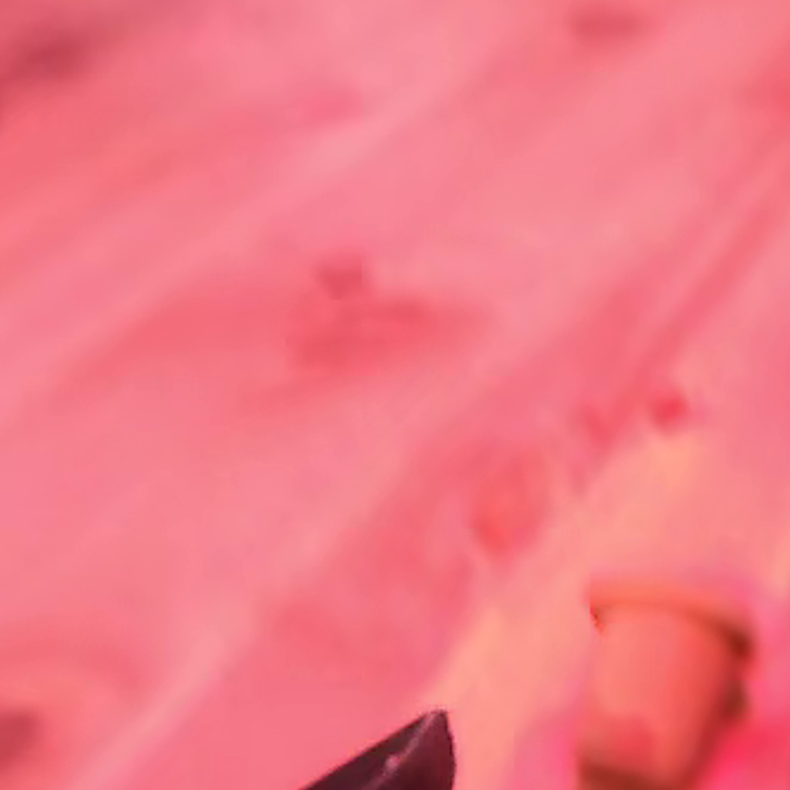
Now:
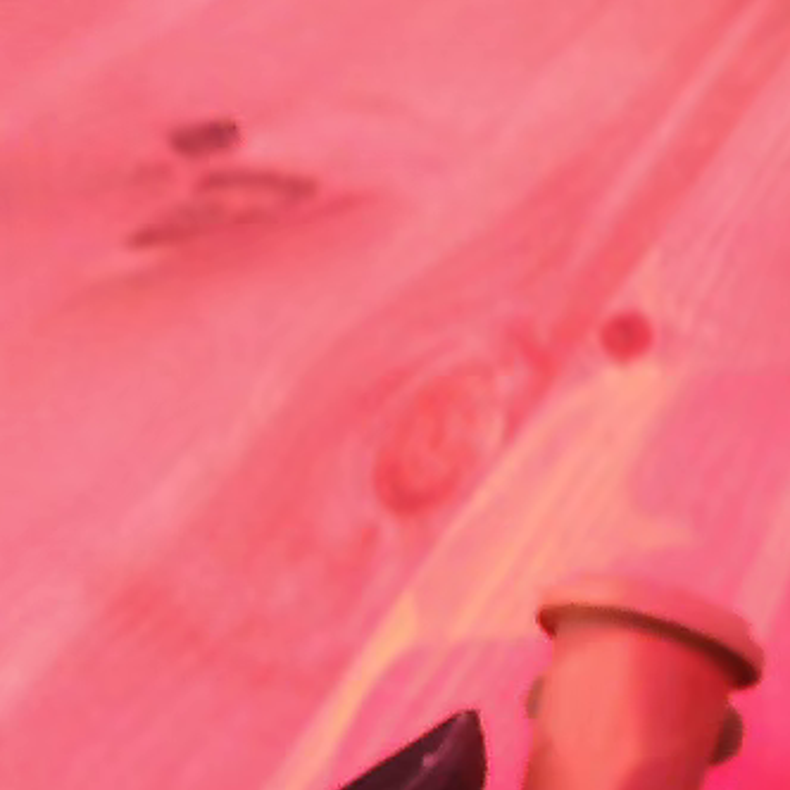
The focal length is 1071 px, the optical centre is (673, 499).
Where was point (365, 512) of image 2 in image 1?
[463, 550]
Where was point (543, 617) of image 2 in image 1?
[593, 611]
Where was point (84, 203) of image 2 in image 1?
[249, 328]
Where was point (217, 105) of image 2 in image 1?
[350, 250]
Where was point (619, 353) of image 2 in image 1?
[664, 425]
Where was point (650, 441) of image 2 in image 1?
[687, 491]
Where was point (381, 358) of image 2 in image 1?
[476, 435]
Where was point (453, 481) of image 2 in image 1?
[531, 525]
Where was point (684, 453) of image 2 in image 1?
[714, 499]
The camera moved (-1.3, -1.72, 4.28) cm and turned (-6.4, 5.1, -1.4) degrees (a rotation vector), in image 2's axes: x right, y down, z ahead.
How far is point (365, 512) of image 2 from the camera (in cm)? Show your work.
Match in image 1: (463, 550)
Lens distortion: small
Without the rotation = (463, 550) rotated by (6.4, -5.1, 1.4) degrees = (362, 424)
Shift in y = 424 - 512 = -88 px
Pixels from centre = 424 - 499 = -75 px
Depth = (focal length * move down - pixels from centre * move ahead) / shift = (1071 * (-1.72) - (-75) * 4.28) / (-88) = (-1842.12 - (-321)) / (-88) = -1521.12 / (-88) = 17.3 cm
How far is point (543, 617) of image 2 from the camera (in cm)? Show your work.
Match in image 1: (593, 611)
Lens distortion: small
Without the rotation = (593, 611) rotated by (6.4, -5.1, 1.4) degrees = (496, 488)
Shift in y = 488 - 617 = -129 px
Pixels from centre = 488 - 499 = -11 px
Depth = (focal length * move down - pixels from centre * move ahead) / shift = (1071 * (-1.72) - (-11) * 4.28) / (-129) = (-1842.12 - (-47.08)) / (-129) = -1795.04 / (-129) = 13.9 cm
